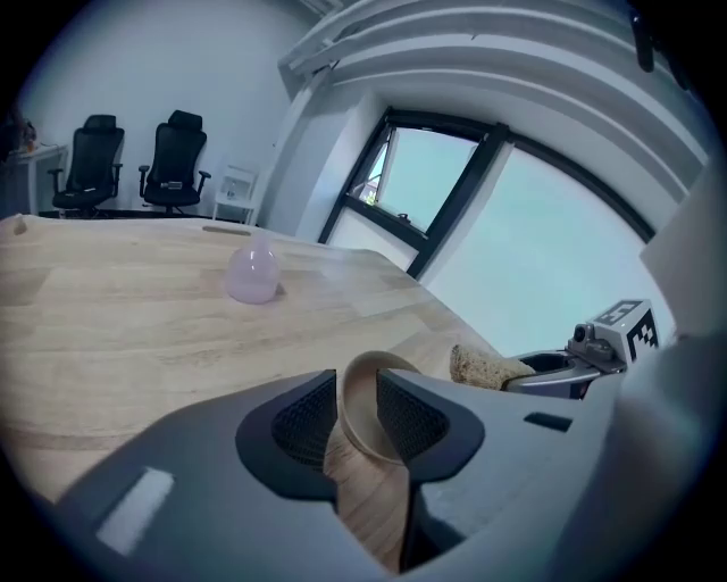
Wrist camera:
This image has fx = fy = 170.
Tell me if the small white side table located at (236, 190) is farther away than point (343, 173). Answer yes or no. yes
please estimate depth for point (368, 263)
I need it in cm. around 63.1 cm
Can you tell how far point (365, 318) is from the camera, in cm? around 32.2 cm
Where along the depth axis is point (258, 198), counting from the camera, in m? around 1.532 m
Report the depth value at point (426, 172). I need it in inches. around 44.0 in
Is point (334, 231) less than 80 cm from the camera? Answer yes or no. no
